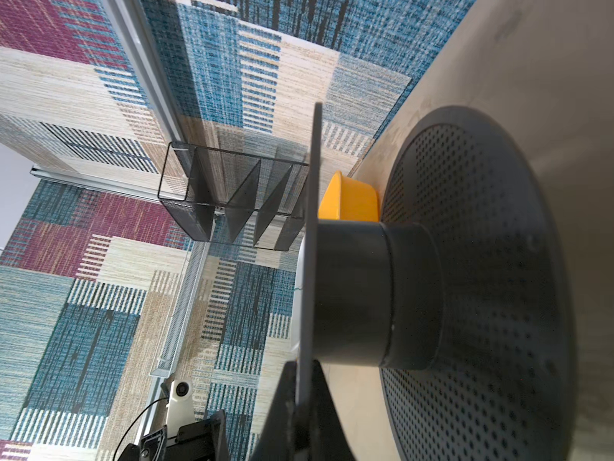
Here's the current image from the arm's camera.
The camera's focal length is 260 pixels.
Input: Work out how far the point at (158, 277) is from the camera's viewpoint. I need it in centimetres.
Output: 83.9 cm
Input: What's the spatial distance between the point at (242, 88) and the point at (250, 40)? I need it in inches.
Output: 3.5 in
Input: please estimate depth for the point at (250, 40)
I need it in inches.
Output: 14.5 in
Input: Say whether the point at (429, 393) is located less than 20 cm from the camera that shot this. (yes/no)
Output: Yes
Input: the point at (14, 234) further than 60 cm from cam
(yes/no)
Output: Yes
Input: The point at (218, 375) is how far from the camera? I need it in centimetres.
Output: 80.0 cm
